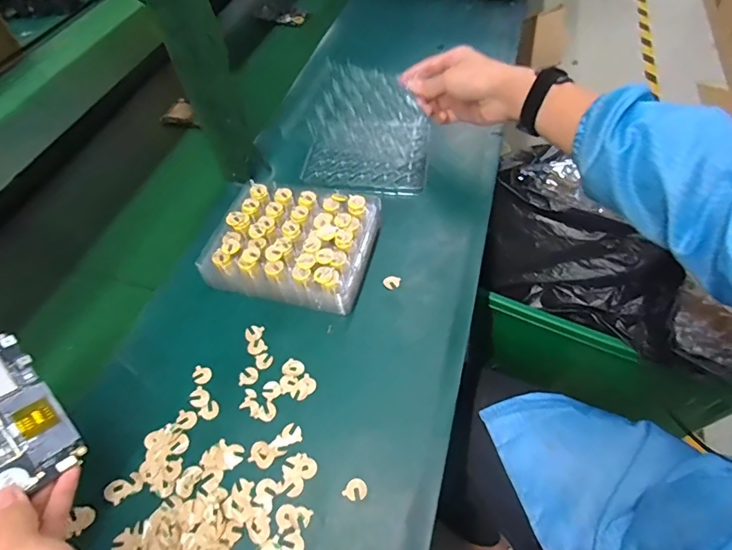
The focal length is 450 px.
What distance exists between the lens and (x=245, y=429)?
1.374 feet

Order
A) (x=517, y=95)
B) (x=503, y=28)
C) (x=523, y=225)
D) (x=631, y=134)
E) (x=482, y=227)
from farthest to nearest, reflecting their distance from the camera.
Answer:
(x=503, y=28) → (x=523, y=225) → (x=482, y=227) → (x=517, y=95) → (x=631, y=134)

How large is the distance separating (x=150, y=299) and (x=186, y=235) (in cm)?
9.8

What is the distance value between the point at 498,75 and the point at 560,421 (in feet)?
1.316

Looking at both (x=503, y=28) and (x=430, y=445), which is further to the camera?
(x=503, y=28)

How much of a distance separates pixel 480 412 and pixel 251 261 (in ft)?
1.093

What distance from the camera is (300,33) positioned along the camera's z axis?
0.929 meters

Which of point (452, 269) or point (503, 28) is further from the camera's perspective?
point (503, 28)

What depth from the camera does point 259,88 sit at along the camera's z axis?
1047 mm

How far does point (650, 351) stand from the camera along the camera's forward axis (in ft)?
1.899

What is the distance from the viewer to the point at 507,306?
2.132 ft

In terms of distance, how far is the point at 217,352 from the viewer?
1.536ft

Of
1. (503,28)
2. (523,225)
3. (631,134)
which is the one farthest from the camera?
(503,28)

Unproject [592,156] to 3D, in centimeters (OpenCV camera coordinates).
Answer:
(21.1, -11.1, 41.8)

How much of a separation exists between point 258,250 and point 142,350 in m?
0.161

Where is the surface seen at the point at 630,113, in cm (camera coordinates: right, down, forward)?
(23.6, -14.4, 40.0)

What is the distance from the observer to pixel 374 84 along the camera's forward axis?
58.4cm

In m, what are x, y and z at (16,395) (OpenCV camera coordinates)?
(-0.267, 0.092, 0.344)

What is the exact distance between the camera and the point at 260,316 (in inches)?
19.28

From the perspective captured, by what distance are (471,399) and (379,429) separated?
0.240 m

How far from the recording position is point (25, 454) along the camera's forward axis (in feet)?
1.079

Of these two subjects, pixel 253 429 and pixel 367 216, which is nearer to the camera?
pixel 253 429

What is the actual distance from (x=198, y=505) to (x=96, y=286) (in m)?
0.321
